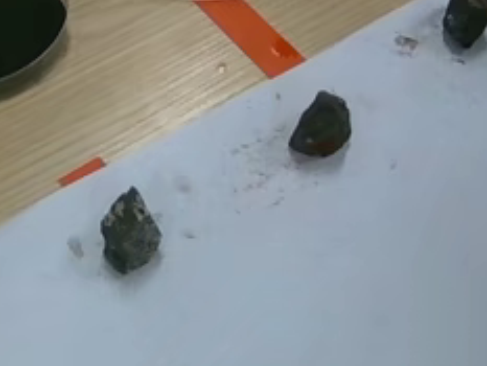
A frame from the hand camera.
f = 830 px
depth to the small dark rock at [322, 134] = 32.2 cm
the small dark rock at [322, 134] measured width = 2.1 cm
